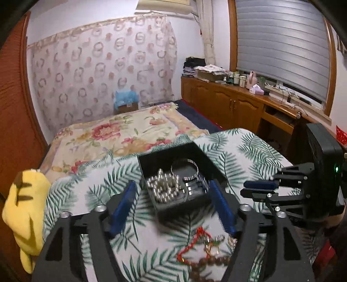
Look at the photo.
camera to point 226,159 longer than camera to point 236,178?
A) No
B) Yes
B
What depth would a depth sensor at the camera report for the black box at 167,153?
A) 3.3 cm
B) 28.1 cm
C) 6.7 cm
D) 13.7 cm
B
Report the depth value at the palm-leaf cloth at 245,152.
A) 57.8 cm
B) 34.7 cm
B
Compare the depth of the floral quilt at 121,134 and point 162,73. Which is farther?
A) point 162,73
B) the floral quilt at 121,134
A
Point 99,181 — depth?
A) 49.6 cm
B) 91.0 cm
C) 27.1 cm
C
